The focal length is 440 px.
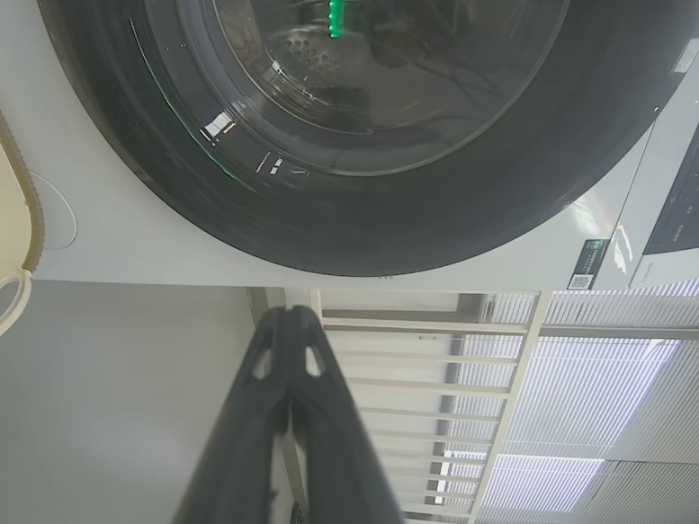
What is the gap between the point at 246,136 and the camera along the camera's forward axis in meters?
0.386

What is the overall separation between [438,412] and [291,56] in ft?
6.242

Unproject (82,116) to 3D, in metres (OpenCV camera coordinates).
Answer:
(-0.252, -0.137, 0.381)

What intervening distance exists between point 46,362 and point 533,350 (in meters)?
1.567

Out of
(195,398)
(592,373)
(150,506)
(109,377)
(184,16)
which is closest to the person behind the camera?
(184,16)

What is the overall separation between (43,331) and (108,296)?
0.548 ft

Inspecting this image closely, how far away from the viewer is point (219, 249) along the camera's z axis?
46.8 centimetres

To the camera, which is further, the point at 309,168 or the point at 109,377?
the point at 109,377

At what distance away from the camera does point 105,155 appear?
1.329 ft

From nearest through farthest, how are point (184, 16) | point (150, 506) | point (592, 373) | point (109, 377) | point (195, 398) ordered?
1. point (184, 16)
2. point (109, 377)
3. point (150, 506)
4. point (195, 398)
5. point (592, 373)

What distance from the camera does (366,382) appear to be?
195.3 cm

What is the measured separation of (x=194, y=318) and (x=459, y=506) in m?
2.138

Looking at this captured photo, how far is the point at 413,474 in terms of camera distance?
2.443m

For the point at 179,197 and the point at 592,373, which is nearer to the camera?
the point at 179,197

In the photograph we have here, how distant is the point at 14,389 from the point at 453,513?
2.561m

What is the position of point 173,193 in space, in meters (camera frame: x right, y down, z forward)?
(-0.157, -0.060, 0.375)

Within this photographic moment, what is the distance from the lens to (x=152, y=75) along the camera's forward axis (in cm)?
32.9

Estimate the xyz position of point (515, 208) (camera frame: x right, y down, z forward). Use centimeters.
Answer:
(13.6, -4.4, 37.6)

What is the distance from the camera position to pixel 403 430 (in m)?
2.187

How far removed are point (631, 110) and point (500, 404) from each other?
1.811m

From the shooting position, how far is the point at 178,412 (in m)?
1.022

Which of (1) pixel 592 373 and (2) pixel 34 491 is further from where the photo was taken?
(1) pixel 592 373

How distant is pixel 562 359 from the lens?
5.692ft
